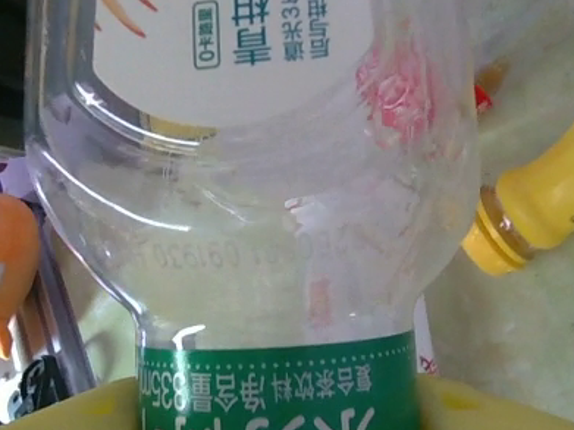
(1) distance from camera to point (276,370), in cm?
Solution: roughly 6.9 cm
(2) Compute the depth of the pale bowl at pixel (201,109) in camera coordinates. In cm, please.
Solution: no pale bowl in this image
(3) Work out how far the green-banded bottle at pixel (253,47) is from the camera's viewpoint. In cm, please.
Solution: roughly 7.8 cm
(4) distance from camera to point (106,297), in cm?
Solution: roughly 49.5 cm
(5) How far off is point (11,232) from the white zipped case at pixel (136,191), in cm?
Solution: no white zipped case in view
